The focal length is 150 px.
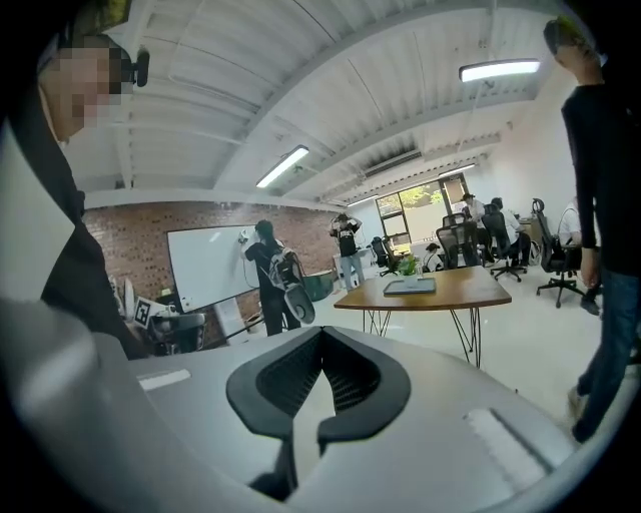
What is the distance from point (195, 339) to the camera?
0.831 ft

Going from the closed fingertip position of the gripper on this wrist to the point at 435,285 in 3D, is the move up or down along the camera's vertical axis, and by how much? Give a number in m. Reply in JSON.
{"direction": "down", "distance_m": 0.170}

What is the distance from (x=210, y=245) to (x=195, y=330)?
1681mm

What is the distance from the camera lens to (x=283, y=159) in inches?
75.21

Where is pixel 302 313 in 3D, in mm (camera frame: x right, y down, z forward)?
(-216, 673, 1536)

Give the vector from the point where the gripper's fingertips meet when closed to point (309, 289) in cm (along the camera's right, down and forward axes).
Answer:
(-28.9, 82.1, 321.4)

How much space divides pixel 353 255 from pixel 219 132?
294.3 cm

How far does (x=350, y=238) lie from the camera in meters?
2.924

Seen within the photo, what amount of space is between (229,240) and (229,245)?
0.066 meters

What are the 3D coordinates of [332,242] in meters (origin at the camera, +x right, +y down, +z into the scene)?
(0.305, -0.252, 5.151)

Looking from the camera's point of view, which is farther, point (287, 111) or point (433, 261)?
point (433, 261)

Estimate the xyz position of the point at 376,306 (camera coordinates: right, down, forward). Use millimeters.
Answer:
(303, 320, 807)

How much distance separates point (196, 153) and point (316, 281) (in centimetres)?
317.6

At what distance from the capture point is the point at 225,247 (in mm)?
1693

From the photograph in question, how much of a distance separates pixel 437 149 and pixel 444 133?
30.39 inches

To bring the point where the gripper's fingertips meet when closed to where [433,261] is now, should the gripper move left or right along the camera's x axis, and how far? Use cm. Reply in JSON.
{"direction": "right", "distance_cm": 231.5}

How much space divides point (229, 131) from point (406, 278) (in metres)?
2.526

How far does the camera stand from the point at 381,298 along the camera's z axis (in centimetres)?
90.4

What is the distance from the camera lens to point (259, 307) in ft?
8.879

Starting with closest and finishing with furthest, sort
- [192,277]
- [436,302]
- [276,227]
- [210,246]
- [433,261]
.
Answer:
[436,302] → [192,277] → [210,246] → [433,261] → [276,227]

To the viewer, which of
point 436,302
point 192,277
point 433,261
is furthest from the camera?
point 433,261

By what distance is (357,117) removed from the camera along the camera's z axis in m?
1.782

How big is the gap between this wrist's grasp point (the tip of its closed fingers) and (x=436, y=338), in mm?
1797

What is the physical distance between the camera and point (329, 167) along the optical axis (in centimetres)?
280.0

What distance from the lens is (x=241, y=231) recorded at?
6.264 feet

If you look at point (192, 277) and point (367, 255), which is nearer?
point (192, 277)

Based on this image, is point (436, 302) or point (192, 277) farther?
point (192, 277)
